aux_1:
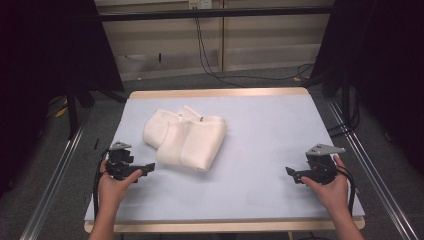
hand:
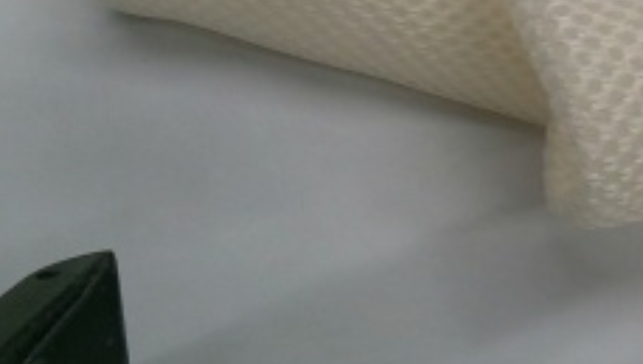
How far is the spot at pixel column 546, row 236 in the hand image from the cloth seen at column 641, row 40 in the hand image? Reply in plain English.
Just about 5.2 centimeters.
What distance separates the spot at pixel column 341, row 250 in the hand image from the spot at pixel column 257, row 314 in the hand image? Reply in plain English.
~2.6 centimeters
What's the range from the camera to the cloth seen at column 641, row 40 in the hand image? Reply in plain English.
It's roughly 13.0 centimeters from the lens.
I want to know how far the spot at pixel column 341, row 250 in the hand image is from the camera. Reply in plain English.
14.6 centimeters.
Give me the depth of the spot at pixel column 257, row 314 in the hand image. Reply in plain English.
About 13.5 centimeters.
